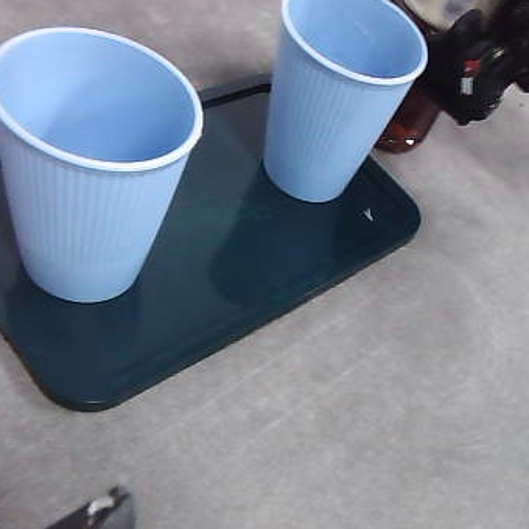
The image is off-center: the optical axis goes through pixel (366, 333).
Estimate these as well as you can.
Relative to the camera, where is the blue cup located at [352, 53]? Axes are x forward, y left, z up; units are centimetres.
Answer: (42.9, 0.9, 17.0)
